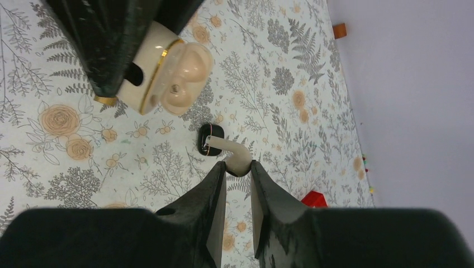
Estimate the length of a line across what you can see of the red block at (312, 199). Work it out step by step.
Real size ≈ 4.8 cm
Edges: (303, 199), (325, 199)
Size in pixels = 325 - 303 = 22 px
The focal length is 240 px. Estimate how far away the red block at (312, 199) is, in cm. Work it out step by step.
Depth = focal length * real size / size in pixels = 240 * 4.8 / 22 = 52.4 cm
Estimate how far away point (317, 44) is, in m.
0.558
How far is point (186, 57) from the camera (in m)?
0.144
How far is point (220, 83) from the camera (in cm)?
42.2
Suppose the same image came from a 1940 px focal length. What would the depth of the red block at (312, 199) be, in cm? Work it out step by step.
Depth = focal length * real size / size in pixels = 1940 * 4.8 / 22 = 423.3 cm
